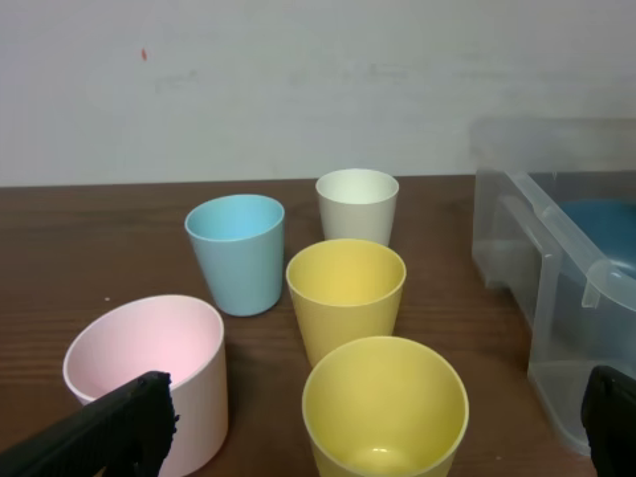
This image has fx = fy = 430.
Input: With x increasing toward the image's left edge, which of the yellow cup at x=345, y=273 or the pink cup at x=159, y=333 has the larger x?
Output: the pink cup
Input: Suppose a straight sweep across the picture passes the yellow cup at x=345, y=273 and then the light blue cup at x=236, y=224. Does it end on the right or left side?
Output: left
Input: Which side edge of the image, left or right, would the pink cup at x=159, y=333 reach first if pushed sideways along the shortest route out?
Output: left
